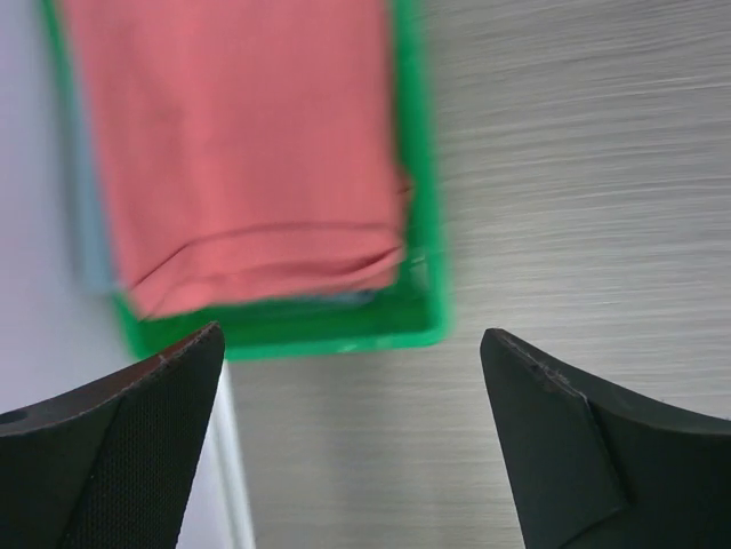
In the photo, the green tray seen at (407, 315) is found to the right of the gripper.
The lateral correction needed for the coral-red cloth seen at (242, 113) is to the left.
